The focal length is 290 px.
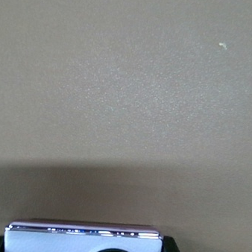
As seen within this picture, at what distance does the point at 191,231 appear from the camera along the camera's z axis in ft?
0.481

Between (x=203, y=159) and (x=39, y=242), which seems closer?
(x=39, y=242)

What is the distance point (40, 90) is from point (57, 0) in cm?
4.7

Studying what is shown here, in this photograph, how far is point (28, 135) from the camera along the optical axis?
0.470 feet

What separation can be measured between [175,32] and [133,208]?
9.1 cm

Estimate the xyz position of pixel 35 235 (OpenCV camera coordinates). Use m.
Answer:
(-0.041, 0.050, 0.127)

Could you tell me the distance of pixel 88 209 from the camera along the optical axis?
14.4 centimetres

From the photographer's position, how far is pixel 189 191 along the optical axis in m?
0.147

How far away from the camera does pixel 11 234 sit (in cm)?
12.6

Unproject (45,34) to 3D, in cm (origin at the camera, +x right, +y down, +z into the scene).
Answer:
(-4.1, -4.7, 14.6)

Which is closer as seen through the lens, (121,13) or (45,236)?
(45,236)

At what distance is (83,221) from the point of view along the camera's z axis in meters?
0.142

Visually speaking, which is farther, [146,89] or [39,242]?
[146,89]

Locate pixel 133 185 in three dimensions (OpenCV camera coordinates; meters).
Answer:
(0.003, 0.030, 0.146)

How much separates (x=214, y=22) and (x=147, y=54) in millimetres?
38

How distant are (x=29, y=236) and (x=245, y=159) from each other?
0.367 feet

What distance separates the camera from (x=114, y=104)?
0.482ft

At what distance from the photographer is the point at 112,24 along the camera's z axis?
0.487ft

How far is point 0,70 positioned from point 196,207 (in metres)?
0.121

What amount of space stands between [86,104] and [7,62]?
0.046m

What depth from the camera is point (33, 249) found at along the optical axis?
12.6 cm
